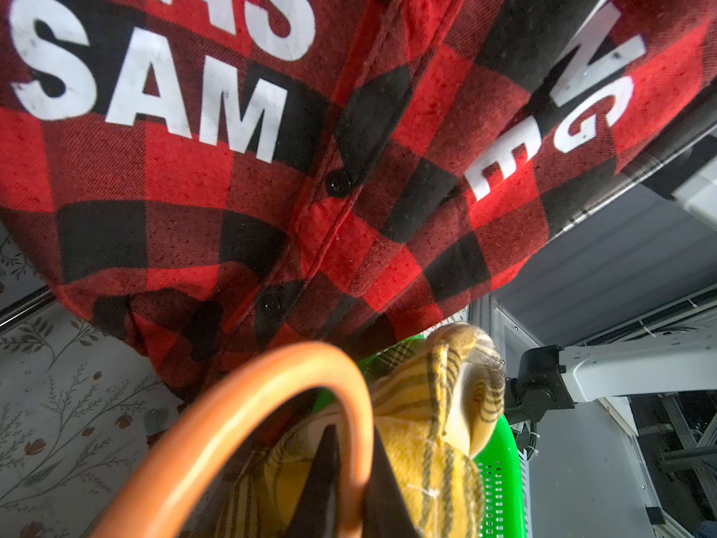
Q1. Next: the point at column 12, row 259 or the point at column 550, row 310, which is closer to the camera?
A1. point at column 12, row 259

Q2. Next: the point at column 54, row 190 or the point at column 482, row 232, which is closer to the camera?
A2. point at column 54, row 190

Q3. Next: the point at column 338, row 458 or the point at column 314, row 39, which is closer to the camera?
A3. point at column 338, row 458

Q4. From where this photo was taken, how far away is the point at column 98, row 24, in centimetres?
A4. 10.2

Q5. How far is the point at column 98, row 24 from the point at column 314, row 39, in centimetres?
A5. 7.7

